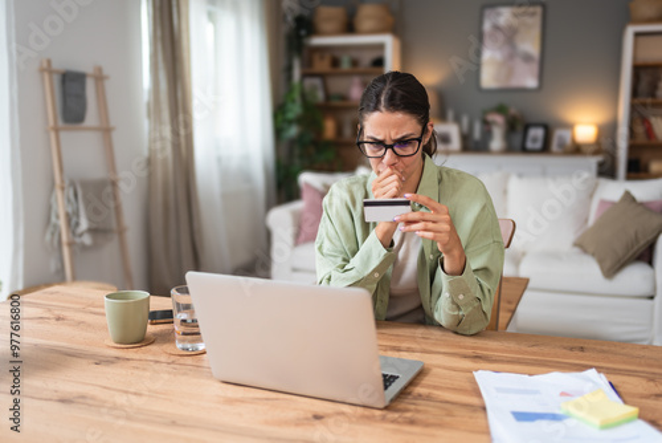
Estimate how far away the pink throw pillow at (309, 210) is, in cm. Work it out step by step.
Endpoints: (306, 182), (299, 245)
Physical size: about 37.4 cm
Size in the image = sqrt((306 - 299)^2 + (245 - 182)^2) = 63 px
Focal length: about 620 px
Depth = focal length * physical size / size in the image = 620 * 37.4 / 63 = 368.1 cm
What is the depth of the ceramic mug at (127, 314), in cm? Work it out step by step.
Endpoints: (127, 290), (127, 344)
Physical size: about 10.3 cm
Size in the image = 344 - 290 = 54 px
Depth = focal length * physical size / size in the image = 620 * 10.3 / 54 = 118.3 cm
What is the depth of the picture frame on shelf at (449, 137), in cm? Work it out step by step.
Endpoints: (447, 122), (447, 151)
Physical size: about 26.3 cm
Size in the image = 151 - 122 = 29 px
Depth = focal length * physical size / size in the image = 620 * 26.3 / 29 = 562.3 cm
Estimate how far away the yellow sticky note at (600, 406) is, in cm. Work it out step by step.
Endpoints: (561, 404), (638, 414)
Physical size: about 10.6 cm
Size in the image = sqrt((638 - 561)^2 + (414 - 404)^2) = 78 px
Depth = focal length * physical size / size in the image = 620 * 10.6 / 78 = 84.3 cm
